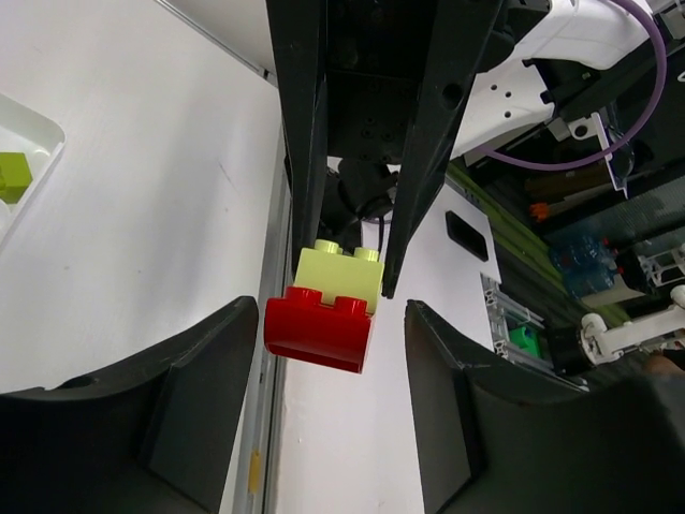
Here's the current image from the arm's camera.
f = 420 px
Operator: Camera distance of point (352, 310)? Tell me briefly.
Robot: Depth: 12.7 cm.
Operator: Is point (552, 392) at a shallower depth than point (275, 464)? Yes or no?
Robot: yes
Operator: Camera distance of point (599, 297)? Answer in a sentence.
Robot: I'd estimate 426.3 cm.
